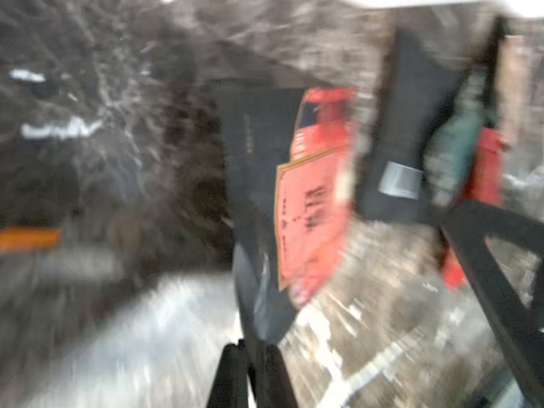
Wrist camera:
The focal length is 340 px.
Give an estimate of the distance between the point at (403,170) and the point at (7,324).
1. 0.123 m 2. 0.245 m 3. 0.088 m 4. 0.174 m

4.

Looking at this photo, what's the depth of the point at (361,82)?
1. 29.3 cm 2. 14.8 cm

2.

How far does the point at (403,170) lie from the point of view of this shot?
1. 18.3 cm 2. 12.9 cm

1.

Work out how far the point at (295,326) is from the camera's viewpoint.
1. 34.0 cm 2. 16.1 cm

2.

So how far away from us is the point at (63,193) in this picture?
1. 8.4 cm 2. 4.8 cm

1.

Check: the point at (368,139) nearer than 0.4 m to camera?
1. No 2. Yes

2.

